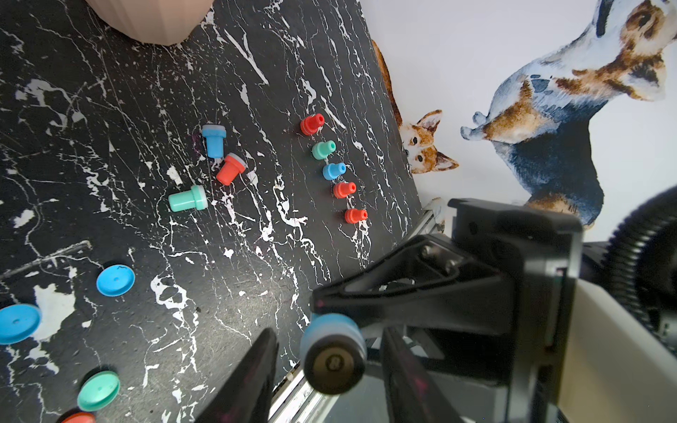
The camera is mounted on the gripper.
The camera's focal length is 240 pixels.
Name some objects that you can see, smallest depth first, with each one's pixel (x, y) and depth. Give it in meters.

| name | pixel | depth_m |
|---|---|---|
| blue plastic nozzle | [333, 349] | 0.086 |
| green round lid | [101, 389] | 0.208 |
| blue round lid | [116, 280] | 0.223 |
| blue plastic nozzle | [214, 135] | 0.278 |
| red plastic nozzle | [233, 165] | 0.290 |
| red plastic nozzle | [310, 126] | 0.382 |
| blue plastic nozzle | [330, 171] | 0.407 |
| red plastic nozzle | [341, 190] | 0.418 |
| red plastic nozzle | [352, 216] | 0.435 |

